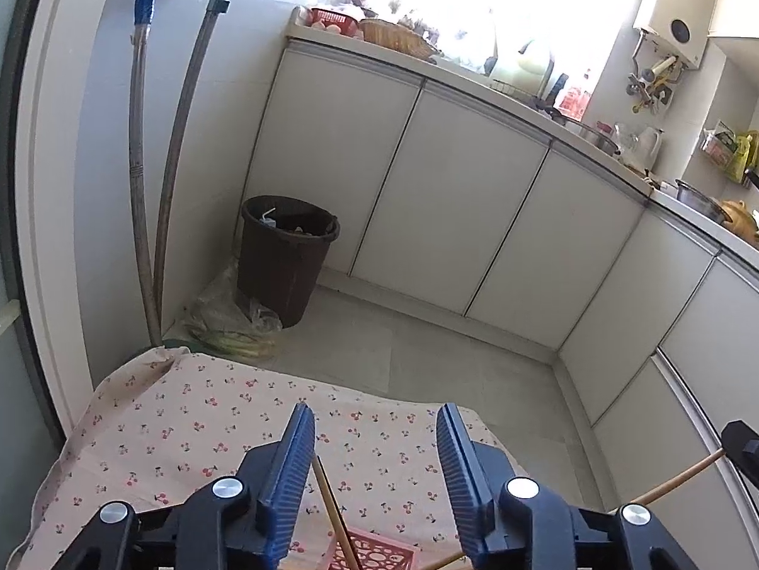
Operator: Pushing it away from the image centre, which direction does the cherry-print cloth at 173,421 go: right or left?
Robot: left
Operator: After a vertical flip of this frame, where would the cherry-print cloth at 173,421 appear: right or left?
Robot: left
